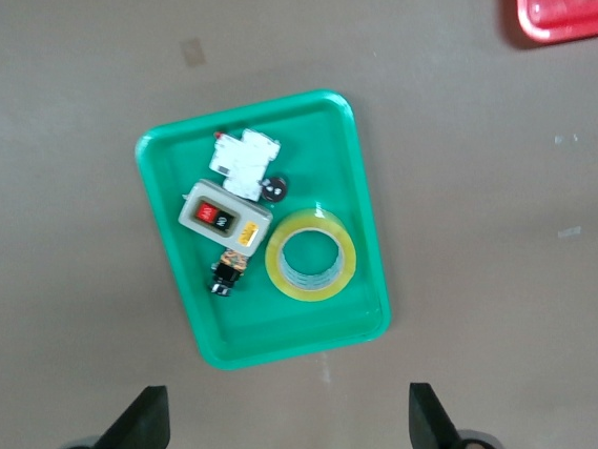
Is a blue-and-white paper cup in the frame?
No
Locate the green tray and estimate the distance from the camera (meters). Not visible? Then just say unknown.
[292, 350], 0.558m
